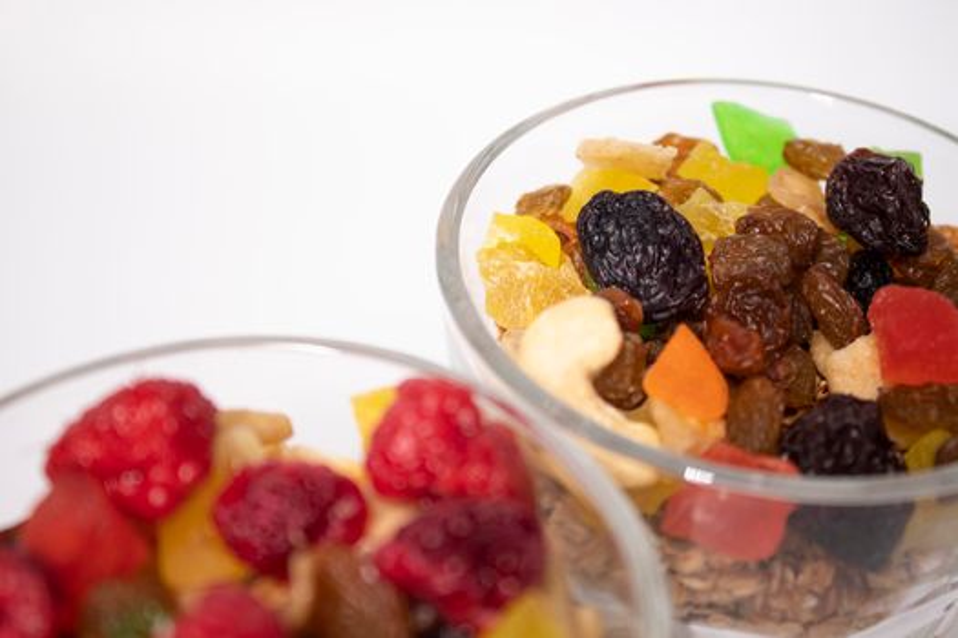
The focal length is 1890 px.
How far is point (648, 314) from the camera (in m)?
0.297
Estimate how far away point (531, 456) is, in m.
0.242
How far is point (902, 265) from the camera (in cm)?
31.6
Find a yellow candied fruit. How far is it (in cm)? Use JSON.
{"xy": [196, 544], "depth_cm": 23.6}
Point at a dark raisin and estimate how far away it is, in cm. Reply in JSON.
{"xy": [847, 454], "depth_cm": 26.8}
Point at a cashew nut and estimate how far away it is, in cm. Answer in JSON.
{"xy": [575, 369], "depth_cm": 27.3}
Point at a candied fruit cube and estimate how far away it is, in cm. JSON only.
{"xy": [524, 285], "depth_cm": 30.3}
